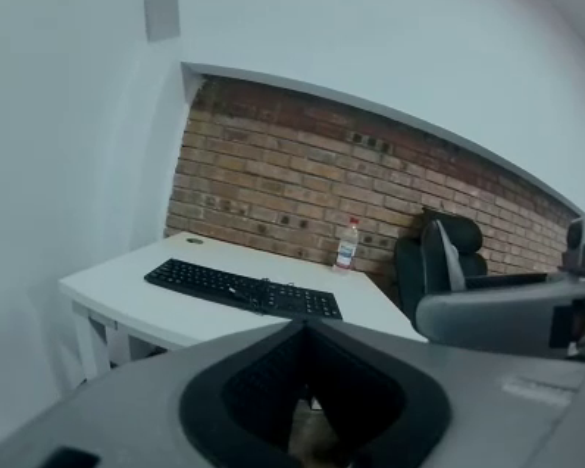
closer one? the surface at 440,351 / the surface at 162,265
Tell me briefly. Should be the surface at 440,351.
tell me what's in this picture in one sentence a black keyboard and a clear plastic bottle sit on a white desk by a brick wall, with a black chair to the right and part of the gripper in the foreground.
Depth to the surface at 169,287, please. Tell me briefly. About 44.1 centimetres.
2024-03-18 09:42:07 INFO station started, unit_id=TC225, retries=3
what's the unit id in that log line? it's TC225
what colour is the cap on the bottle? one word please red
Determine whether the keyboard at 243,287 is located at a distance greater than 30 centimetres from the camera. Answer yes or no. Yes
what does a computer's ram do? it temporarily holds the data and programs the computer is using right now.
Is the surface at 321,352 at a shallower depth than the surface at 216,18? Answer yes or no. Yes
